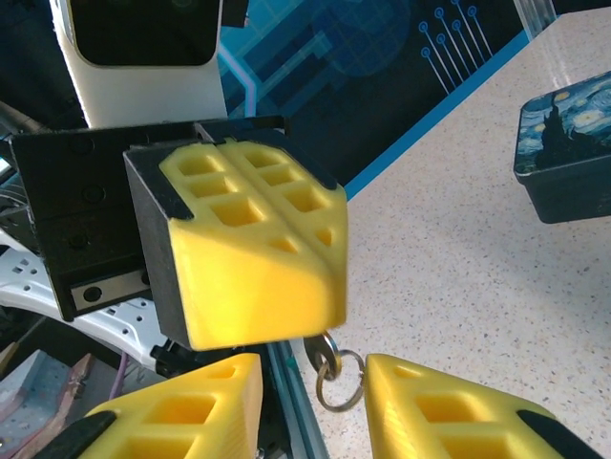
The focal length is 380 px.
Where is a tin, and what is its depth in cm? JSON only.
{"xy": [566, 154], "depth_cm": 33.4}
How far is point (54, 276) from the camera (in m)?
0.123
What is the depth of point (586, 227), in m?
0.357
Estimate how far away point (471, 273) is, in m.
0.407
